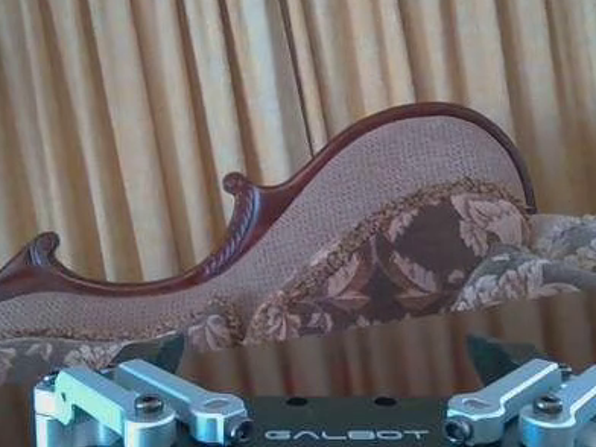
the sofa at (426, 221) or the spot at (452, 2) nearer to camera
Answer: the sofa at (426, 221)
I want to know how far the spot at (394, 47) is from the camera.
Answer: about 2.13 meters
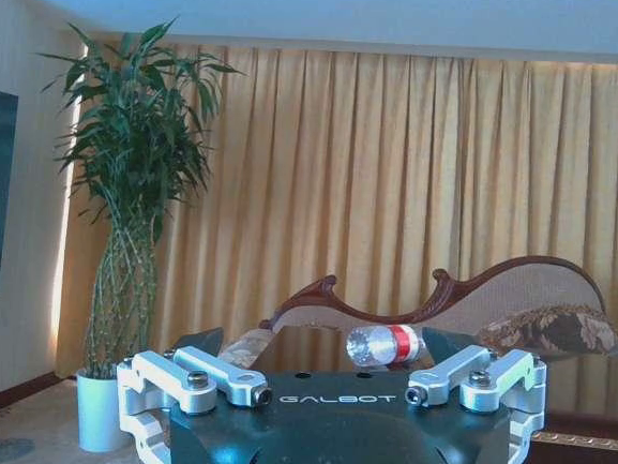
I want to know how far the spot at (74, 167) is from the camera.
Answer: about 2.65 meters
